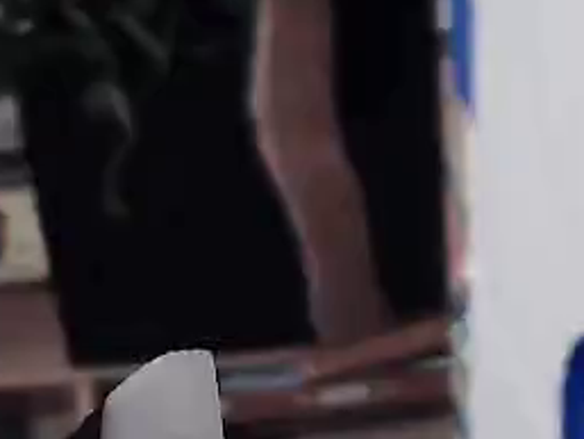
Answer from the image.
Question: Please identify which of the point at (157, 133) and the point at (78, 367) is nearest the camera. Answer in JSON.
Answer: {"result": "point at (157, 133)"}

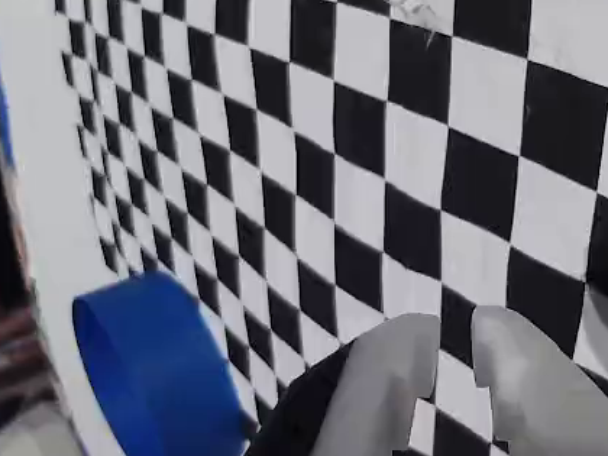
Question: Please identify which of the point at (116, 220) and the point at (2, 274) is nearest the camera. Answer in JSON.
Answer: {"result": "point at (116, 220)"}

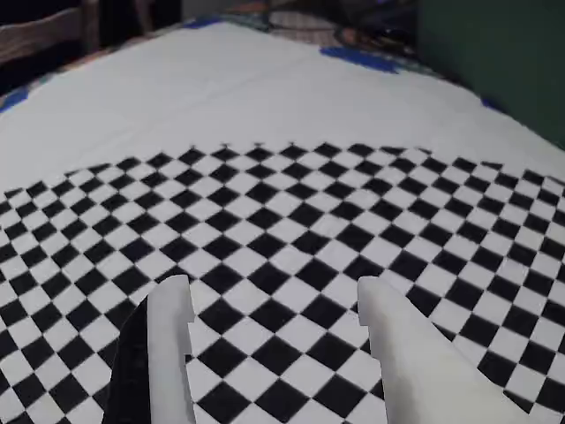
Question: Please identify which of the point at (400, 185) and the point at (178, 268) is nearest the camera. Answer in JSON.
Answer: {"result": "point at (178, 268)"}

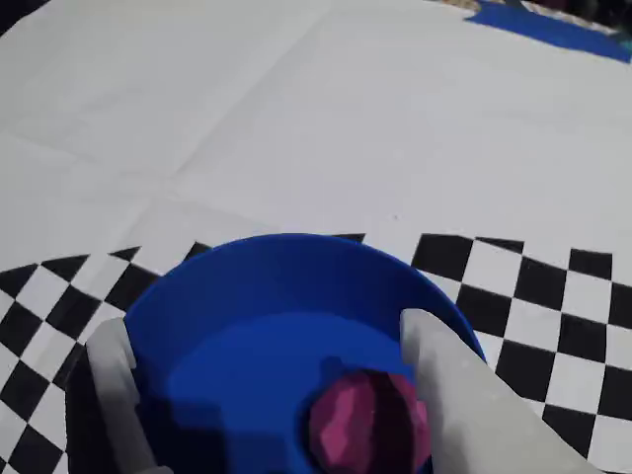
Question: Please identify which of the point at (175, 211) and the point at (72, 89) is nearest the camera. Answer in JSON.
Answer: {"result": "point at (175, 211)"}

